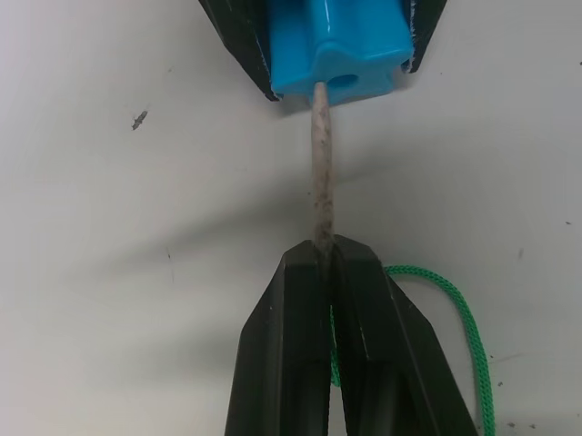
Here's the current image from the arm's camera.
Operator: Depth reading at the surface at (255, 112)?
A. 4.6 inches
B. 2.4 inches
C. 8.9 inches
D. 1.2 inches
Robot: A
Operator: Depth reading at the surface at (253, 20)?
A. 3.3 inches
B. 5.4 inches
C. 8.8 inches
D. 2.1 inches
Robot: A
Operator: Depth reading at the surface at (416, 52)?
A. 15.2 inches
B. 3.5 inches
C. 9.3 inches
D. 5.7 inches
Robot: B
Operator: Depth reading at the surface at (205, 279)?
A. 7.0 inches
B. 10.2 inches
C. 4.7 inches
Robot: C
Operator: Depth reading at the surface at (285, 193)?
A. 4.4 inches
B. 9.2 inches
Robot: A
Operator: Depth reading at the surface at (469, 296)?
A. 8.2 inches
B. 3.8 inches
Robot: B
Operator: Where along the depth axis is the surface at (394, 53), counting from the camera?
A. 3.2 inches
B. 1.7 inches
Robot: A
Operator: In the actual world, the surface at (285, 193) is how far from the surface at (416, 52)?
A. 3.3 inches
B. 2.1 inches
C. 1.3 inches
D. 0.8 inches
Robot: B
